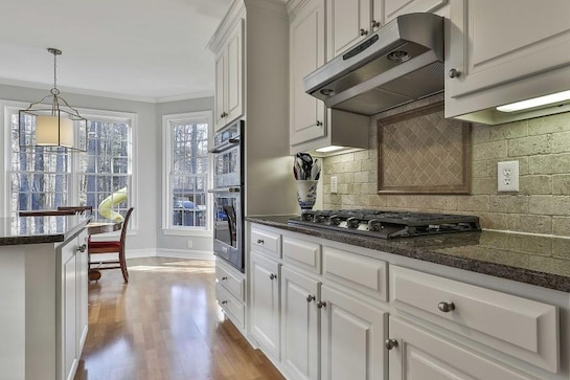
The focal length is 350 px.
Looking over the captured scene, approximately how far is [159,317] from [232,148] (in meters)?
1.61

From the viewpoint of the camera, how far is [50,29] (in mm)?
3479

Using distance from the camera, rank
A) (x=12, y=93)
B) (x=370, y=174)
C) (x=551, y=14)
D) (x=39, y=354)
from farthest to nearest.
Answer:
(x=12, y=93) → (x=370, y=174) → (x=39, y=354) → (x=551, y=14)

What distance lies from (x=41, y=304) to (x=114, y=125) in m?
4.84

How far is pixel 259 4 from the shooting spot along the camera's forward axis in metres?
2.49

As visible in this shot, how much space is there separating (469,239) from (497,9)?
30.0 inches

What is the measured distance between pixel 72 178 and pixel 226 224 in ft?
12.4

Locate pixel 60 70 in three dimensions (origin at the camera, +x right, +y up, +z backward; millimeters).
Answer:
(-2882, 1528, -4571)

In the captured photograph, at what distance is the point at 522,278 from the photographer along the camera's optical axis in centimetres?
72

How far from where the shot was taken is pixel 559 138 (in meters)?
1.26

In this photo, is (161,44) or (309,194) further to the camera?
(161,44)

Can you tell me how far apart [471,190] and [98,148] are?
5.52 meters

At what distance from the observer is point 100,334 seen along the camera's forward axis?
105 inches

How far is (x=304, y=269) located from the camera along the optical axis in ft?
5.51

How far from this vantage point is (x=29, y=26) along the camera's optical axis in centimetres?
342

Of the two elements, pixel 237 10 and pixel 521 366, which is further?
pixel 237 10

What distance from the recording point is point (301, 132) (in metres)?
2.37

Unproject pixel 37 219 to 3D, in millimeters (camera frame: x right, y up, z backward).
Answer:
(-1419, -168, -2031)

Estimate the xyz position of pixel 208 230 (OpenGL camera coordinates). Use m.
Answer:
(-1.22, -0.65, -5.61)

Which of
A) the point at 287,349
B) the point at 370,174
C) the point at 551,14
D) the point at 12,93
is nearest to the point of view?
the point at 551,14

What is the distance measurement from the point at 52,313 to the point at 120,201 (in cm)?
394

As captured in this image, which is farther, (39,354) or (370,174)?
(370,174)

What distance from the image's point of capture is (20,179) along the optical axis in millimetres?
5096
